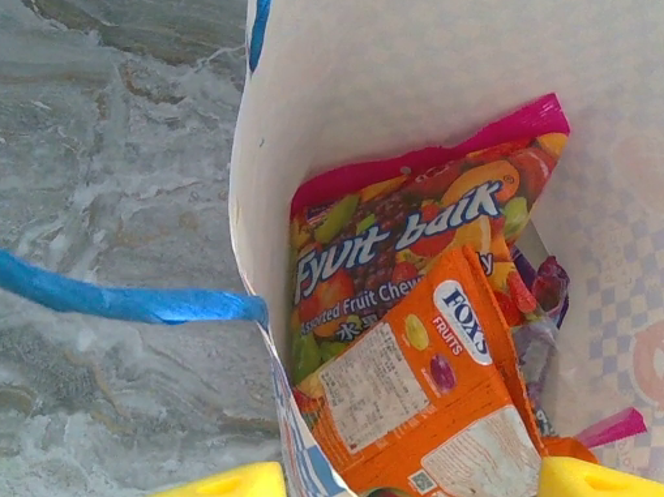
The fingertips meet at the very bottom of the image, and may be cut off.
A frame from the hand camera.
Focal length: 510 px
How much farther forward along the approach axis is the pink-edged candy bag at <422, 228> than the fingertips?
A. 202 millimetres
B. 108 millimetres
A

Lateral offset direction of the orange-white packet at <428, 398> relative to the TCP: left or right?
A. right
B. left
A

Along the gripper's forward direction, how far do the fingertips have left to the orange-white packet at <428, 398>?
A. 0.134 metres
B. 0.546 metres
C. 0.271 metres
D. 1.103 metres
A

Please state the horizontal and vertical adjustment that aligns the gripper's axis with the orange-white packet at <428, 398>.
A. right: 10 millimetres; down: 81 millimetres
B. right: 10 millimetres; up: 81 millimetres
A

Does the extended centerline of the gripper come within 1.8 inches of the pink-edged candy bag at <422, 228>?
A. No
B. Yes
B

